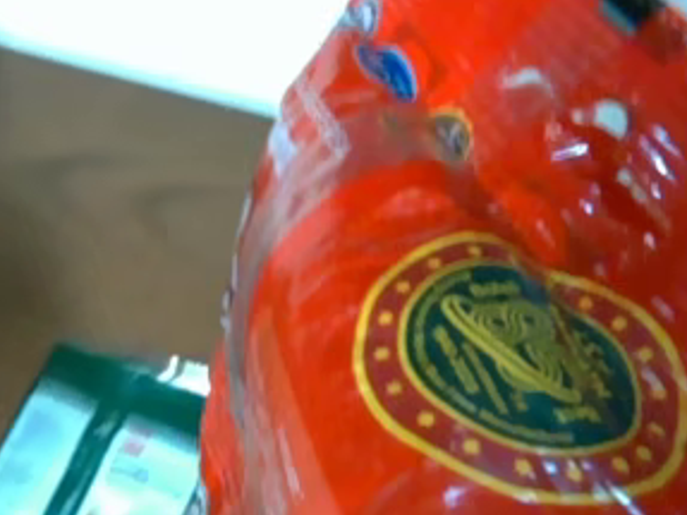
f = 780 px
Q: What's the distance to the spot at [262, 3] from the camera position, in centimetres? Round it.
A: 51
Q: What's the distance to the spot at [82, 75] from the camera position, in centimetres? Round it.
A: 64
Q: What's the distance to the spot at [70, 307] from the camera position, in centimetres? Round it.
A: 54
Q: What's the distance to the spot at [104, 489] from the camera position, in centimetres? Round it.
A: 46
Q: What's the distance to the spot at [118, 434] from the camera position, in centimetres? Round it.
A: 48
